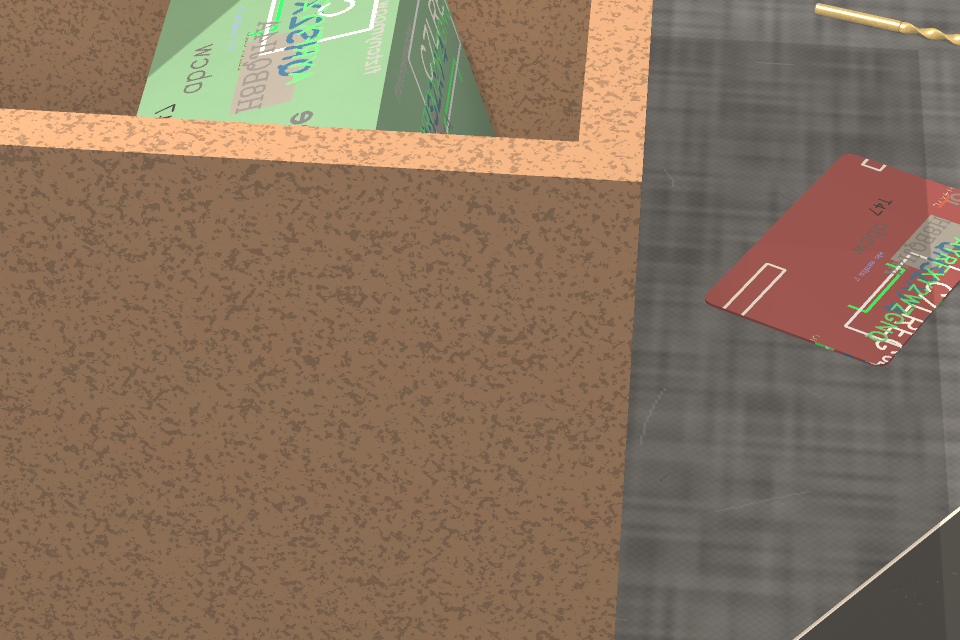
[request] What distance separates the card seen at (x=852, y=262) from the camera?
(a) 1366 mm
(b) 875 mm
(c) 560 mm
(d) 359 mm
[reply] b
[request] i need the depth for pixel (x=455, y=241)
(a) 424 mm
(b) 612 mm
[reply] b
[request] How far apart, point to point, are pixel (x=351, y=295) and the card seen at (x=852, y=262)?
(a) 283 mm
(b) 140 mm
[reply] a
